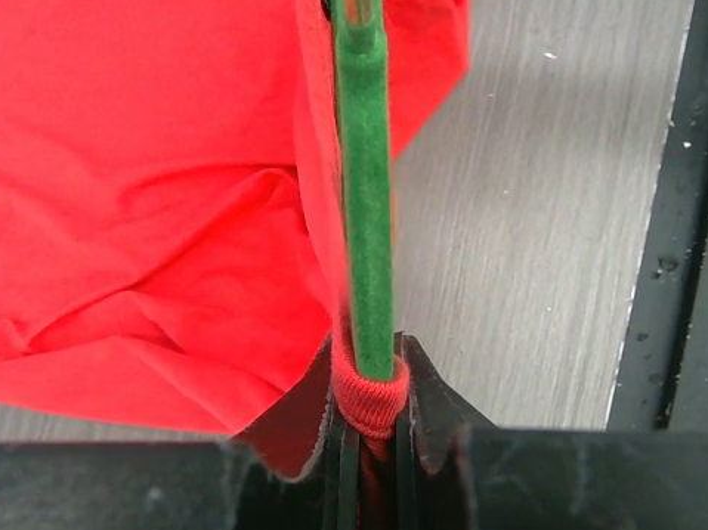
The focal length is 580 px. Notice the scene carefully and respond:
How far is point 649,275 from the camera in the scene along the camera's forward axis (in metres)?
0.42

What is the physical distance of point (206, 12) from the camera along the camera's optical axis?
1.553ft

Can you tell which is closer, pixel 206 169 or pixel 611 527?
pixel 611 527

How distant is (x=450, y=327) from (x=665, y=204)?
187 mm

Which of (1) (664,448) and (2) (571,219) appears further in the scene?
(2) (571,219)

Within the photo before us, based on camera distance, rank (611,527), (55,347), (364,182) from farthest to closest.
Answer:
(55,347) > (364,182) > (611,527)

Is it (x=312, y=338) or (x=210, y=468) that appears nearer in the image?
(x=210, y=468)

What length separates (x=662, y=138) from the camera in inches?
16.61

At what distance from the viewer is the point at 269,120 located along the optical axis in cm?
45.9

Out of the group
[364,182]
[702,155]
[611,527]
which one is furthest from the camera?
[702,155]

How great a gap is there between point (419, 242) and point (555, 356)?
0.432 feet

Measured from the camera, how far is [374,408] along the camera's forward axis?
3.46 inches

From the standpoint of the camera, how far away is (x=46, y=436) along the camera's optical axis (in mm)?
471

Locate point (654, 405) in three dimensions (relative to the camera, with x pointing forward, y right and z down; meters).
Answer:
(0.417, 0.224, 0.105)

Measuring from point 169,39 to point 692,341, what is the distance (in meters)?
0.47

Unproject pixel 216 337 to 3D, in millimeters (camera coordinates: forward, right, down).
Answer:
(437, -102, 54)

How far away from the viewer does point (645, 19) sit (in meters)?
0.43

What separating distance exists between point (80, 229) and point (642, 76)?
1.479 ft

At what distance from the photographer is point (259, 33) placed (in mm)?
466

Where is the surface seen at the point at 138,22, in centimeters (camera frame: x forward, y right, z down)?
(48.2, -17.5, -19.8)

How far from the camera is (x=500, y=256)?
431mm

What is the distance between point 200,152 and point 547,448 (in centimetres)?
45.9

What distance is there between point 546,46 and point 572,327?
0.706ft
